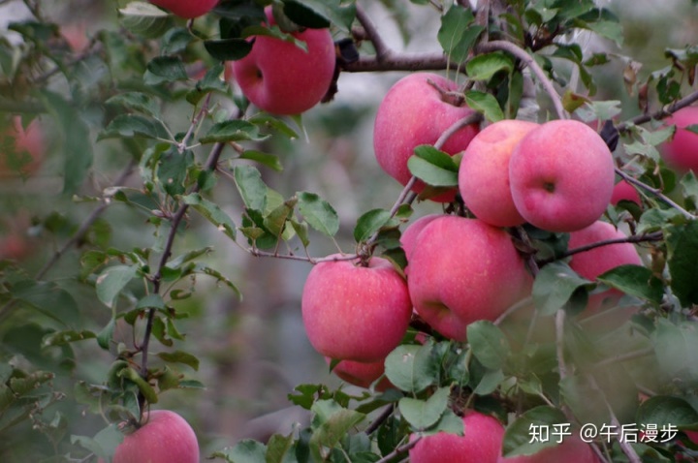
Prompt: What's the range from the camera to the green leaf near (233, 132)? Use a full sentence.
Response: Looking through the camera, the green leaf near (233, 132) is about 95.1 cm away.

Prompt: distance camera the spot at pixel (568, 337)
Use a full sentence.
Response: The camera is separated from the spot at pixel (568, 337) by 84.8 cm.

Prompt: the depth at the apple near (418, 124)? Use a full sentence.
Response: Along the camera's viewing axis, the apple near (418, 124) is 93.7 cm out.

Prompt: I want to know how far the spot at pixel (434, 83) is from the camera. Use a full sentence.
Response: The distance between the camera and the spot at pixel (434, 83) comes out to 95.7 cm.

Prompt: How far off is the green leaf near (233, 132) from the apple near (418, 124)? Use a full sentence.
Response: Going straight from the apple near (418, 124) to the green leaf near (233, 132) covers 13.7 cm.

